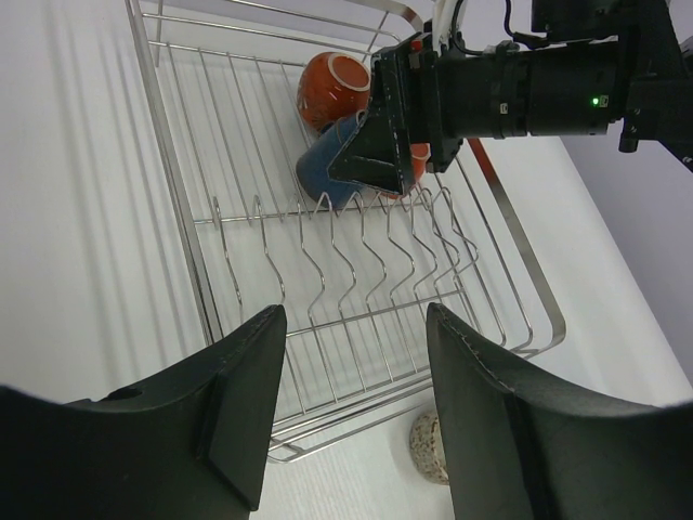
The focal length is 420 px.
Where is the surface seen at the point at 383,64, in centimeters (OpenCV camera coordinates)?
(2.0, -12.4, 26.6)

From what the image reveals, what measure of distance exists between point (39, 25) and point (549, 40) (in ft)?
1.377

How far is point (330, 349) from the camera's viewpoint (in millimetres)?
382

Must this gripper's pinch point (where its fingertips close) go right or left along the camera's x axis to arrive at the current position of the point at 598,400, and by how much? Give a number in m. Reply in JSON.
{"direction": "right", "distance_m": 0.040}

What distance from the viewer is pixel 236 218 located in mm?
389

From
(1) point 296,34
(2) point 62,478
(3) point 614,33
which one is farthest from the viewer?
(1) point 296,34

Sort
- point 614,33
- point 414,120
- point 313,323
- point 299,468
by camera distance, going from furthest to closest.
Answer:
point 313,323 > point 299,468 > point 414,120 > point 614,33

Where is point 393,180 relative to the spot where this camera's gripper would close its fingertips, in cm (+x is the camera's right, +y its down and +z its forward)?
(3.1, -8.2, 18.1)

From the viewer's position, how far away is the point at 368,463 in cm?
36.1

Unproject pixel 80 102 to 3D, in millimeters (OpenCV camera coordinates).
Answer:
(-234, -137, 361)

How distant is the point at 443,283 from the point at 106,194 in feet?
1.135

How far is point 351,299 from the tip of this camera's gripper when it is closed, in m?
0.263

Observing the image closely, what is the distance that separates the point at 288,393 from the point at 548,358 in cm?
34.7

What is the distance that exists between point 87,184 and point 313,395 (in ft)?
0.831

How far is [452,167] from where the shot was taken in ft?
1.905

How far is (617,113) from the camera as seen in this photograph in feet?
0.820

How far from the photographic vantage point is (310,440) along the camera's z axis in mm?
345

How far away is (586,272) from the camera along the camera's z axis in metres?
0.646

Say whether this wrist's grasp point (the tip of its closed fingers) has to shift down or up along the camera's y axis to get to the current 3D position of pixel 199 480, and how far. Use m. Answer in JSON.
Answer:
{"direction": "down", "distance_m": 0.018}

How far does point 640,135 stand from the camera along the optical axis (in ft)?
0.788

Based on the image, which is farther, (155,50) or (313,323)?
(155,50)

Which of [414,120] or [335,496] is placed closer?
[414,120]

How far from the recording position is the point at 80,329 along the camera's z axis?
0.297 m

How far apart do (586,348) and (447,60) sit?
1.512 ft

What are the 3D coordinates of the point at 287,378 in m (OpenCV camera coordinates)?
(-0.054, 0.098, 0.353)

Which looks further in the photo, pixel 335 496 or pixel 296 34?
pixel 296 34

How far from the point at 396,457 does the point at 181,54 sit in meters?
0.449
